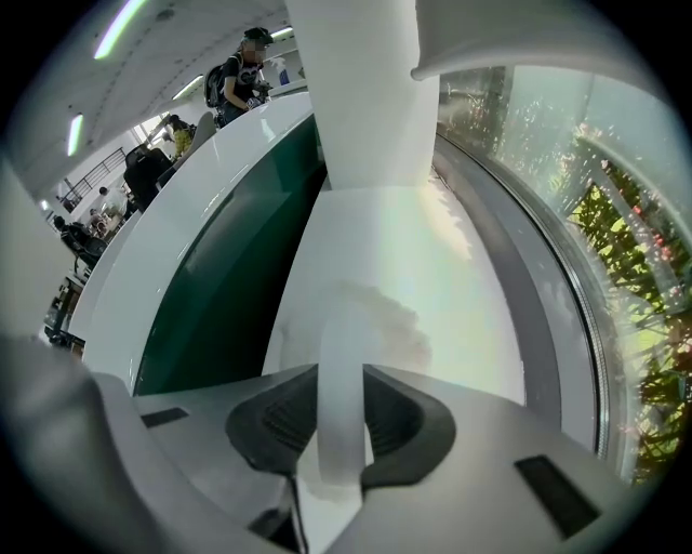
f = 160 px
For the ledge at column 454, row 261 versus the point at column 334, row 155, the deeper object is the point at column 334, row 155.
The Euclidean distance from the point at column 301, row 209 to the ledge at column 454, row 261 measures 30.7 centimetres.
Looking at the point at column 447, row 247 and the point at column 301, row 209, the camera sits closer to the point at column 447, row 247.
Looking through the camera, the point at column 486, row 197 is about 19.0 centimetres away.
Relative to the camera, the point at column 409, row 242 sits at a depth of 20.8 centimetres.
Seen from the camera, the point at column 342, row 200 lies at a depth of 27.6 centimetres.
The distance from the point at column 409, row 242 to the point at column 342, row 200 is 14.6 centimetres.
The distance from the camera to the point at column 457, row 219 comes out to 22.3 centimetres.
